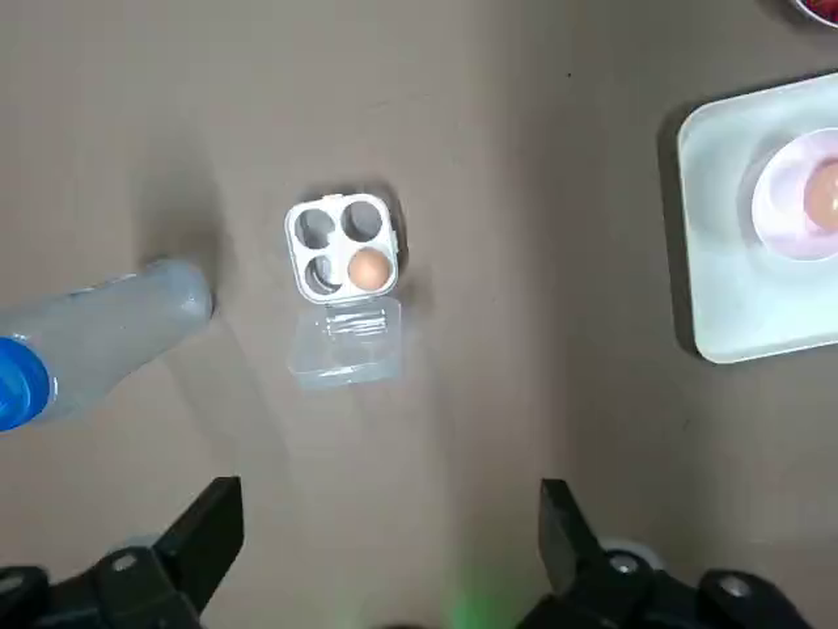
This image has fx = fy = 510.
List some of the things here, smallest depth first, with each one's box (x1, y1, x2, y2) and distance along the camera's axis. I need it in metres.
- clear plastic bottle: [0, 259, 213, 430], 0.346 m
- pink bowl: [752, 128, 838, 261], 0.478 m
- brown egg: [348, 248, 392, 292], 0.483 m
- white egg carton: [284, 193, 398, 305], 0.517 m
- white tray: [678, 75, 838, 363], 0.530 m

